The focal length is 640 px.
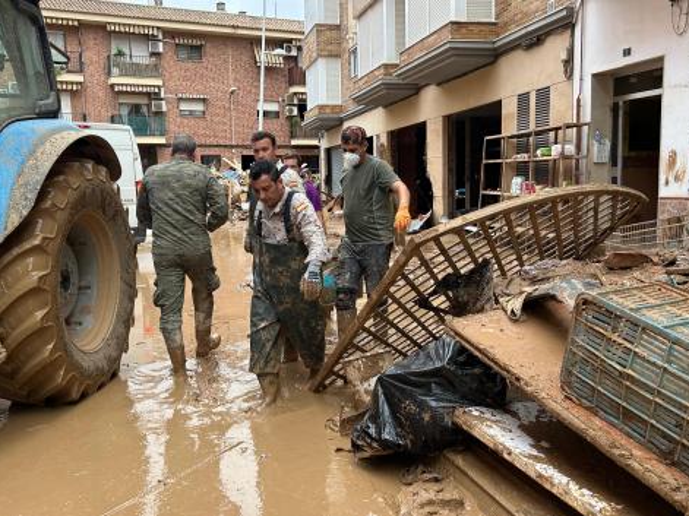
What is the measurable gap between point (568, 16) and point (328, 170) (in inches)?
691

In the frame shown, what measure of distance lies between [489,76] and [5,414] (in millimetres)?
10363

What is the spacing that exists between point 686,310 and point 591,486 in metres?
0.72

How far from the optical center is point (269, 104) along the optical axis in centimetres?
3525

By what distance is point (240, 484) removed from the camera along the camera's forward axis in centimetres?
301

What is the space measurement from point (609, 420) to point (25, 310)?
2673 mm

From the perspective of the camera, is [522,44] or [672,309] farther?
[522,44]

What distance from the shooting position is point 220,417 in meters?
3.85

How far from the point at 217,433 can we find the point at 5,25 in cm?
270

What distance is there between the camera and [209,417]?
3856 mm

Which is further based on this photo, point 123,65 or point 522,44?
point 123,65

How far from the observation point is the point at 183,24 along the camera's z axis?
3154cm

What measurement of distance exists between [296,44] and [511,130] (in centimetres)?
2593

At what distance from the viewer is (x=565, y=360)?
2.46m

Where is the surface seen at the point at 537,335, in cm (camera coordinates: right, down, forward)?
(87, 35, 291)

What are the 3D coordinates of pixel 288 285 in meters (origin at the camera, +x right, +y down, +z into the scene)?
(-0.35, 0.17, 3.99)

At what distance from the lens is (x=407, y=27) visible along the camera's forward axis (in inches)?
530

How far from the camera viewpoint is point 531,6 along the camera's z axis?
406 inches

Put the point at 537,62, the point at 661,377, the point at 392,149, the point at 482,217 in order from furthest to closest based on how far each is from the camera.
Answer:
1. the point at 392,149
2. the point at 537,62
3. the point at 482,217
4. the point at 661,377

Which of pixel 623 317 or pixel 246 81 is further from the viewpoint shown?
pixel 246 81

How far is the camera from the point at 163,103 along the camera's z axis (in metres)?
31.9

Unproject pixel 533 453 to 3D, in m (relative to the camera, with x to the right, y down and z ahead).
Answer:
(0.74, 0.77, 2.54)

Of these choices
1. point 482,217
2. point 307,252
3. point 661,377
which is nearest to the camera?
point 661,377
